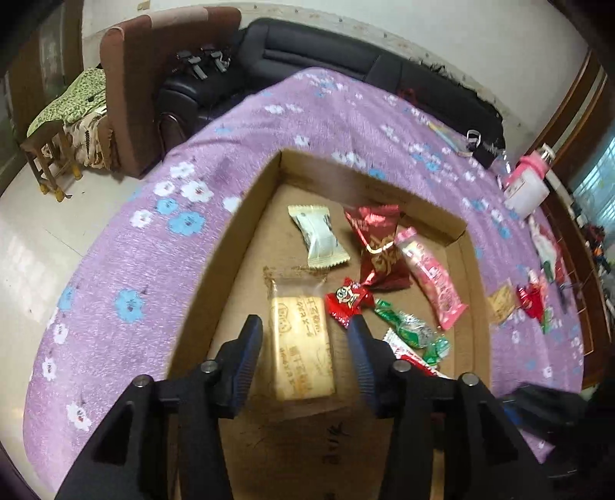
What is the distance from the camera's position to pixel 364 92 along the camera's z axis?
446mm

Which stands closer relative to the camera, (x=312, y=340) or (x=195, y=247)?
(x=312, y=340)

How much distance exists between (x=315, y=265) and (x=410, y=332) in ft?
0.272

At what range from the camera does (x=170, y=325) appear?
0.407 ft

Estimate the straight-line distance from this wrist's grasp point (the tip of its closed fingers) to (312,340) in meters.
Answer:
0.015

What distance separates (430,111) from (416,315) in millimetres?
1432

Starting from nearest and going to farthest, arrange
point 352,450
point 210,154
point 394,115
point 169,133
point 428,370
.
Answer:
point 352,450, point 428,370, point 210,154, point 394,115, point 169,133

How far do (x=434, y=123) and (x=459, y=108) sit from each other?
1.003 meters

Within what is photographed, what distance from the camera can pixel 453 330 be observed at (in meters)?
0.177

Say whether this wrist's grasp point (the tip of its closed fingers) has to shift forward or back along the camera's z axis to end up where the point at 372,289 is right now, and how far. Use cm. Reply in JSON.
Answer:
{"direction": "forward", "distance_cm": 4.2}

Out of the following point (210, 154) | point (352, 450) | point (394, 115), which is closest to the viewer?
point (352, 450)

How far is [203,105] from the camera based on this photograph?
2.775 ft

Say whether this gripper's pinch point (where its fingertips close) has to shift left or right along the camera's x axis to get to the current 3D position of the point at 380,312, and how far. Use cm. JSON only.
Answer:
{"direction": "right", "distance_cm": 5.4}

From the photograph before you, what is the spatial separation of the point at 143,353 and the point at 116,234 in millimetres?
96

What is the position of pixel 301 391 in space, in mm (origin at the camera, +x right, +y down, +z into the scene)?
(-2, 74, 118)

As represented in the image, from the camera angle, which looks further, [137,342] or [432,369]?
[432,369]

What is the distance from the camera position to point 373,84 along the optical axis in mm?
1019

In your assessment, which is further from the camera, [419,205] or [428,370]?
[419,205]

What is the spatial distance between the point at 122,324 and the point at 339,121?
354mm

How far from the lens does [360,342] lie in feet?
0.301

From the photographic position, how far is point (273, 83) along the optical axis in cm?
104.6

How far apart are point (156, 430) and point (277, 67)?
1479mm

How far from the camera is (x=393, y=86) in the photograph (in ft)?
3.259

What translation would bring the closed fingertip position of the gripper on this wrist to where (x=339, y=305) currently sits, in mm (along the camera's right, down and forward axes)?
(22, -5, 18)

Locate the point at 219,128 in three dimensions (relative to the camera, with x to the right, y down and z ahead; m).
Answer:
(-0.098, -0.147, 0.226)

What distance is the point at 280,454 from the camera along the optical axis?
10.3 centimetres

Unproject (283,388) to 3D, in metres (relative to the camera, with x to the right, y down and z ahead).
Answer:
(-0.013, 0.072, 0.117)
